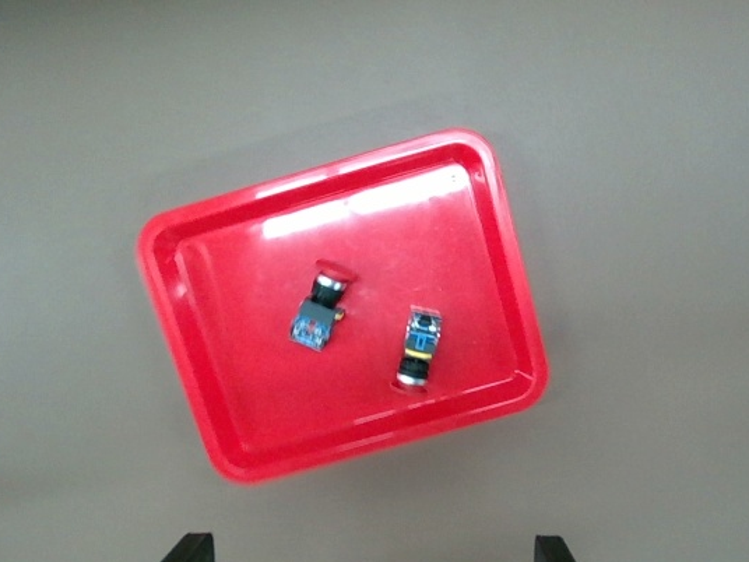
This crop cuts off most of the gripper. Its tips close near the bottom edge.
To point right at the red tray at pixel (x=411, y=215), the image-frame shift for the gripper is up.
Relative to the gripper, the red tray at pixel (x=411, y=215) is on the right.
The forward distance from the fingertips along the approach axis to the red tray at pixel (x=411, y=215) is 35.3 centimeters.
